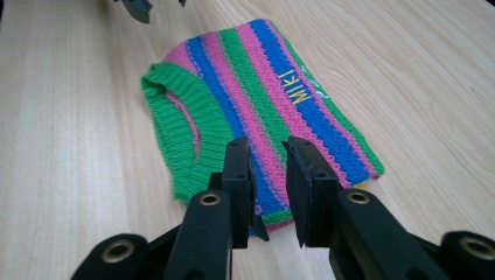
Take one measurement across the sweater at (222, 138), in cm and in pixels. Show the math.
Actual span ≈ 12.8 cm
Edges: (167, 166), (323, 88)
Span in pixels = √((323 - 167)² + (166 - 88)²) = 174 px
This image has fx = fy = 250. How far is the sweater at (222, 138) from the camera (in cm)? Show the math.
Distance = focal length · actual span / span in pixels = 250 · 12.8 / 174 = 18.4 cm
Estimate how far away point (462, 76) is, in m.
0.269
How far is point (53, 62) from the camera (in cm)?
21.0
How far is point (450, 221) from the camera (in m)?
0.179
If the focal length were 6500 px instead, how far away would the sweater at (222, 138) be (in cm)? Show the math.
Distance = focal length · actual span / span in pixels = 6500 · 12.8 / 174 = 478.2 cm
